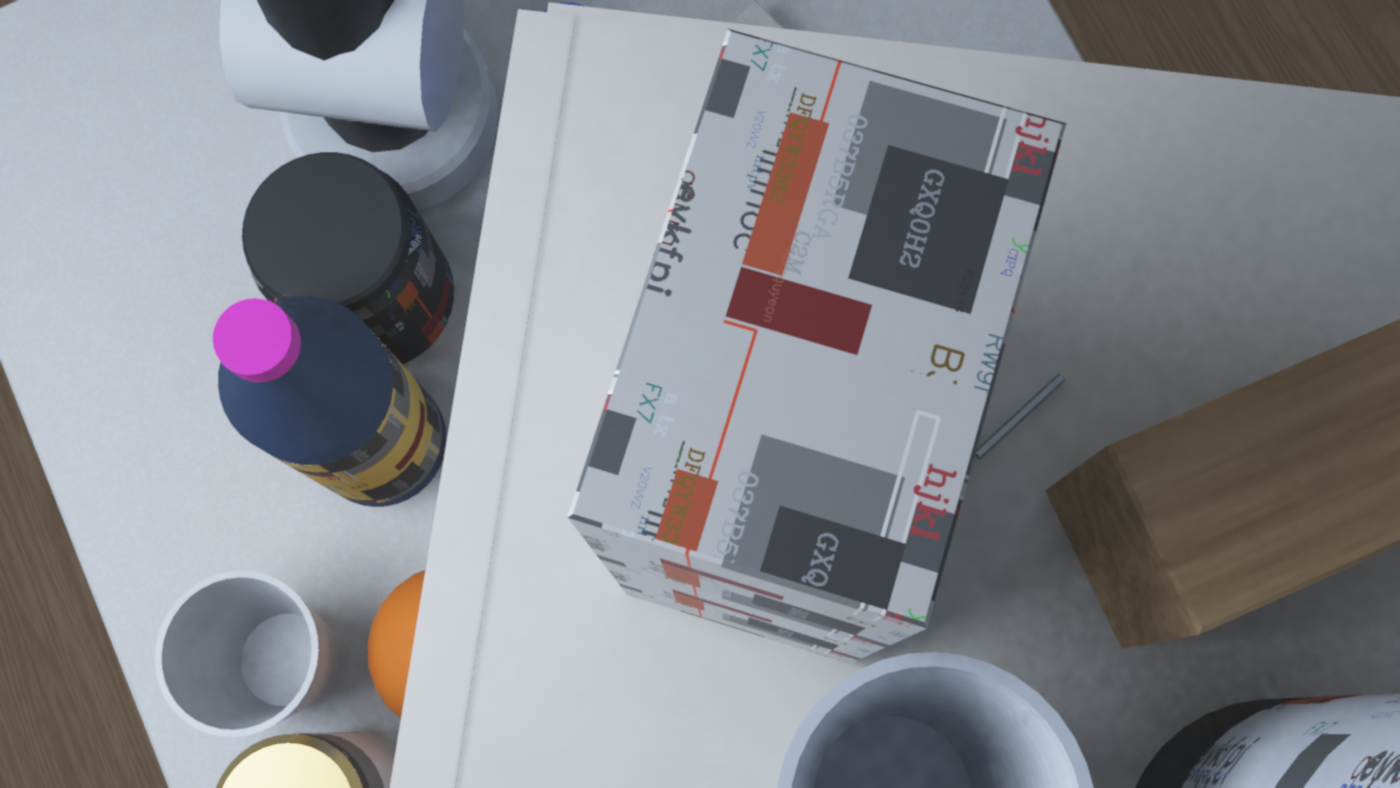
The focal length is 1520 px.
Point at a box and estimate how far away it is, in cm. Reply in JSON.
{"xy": [815, 350], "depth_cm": 26.4}
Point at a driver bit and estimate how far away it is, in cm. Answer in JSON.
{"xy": [1019, 416], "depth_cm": 42.5}
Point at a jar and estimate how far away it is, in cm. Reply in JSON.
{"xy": [350, 248], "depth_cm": 69.3}
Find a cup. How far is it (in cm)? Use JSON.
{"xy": [243, 654], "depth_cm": 76.6}
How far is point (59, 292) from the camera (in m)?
0.812
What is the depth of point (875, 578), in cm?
25.5
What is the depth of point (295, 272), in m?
0.691
